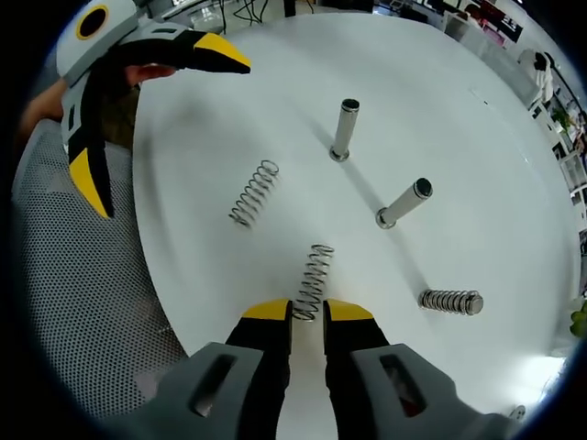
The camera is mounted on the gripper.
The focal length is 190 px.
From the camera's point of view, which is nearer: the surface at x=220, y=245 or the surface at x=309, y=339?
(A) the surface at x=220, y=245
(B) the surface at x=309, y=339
B
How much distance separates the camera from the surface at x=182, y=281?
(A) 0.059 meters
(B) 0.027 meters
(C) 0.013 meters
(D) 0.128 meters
D
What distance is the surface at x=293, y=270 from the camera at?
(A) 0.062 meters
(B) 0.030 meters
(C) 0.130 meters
C
